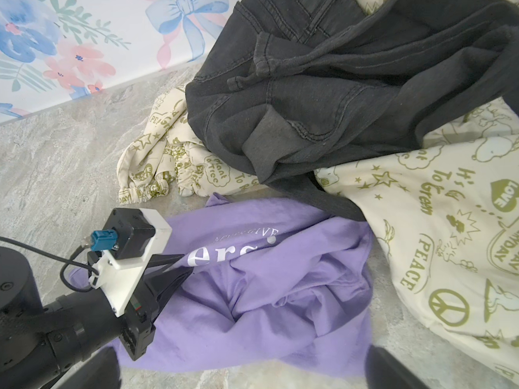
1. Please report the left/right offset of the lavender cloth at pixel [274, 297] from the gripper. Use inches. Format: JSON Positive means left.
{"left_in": -1.4}
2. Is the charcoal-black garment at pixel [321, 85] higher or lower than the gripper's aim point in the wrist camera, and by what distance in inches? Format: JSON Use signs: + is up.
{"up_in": 3.0}
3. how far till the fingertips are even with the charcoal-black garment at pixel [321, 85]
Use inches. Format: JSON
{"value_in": 9.4}
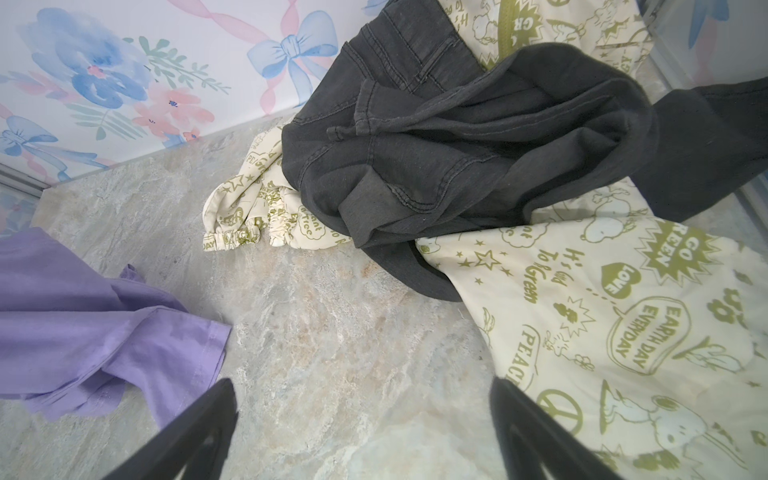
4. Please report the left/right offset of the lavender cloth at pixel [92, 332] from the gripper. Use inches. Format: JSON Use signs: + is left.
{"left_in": 11.2}
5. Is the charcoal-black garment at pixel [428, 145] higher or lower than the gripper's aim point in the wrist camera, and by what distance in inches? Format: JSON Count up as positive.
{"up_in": 1.9}
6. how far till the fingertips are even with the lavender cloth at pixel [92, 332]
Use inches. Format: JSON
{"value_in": 6.0}
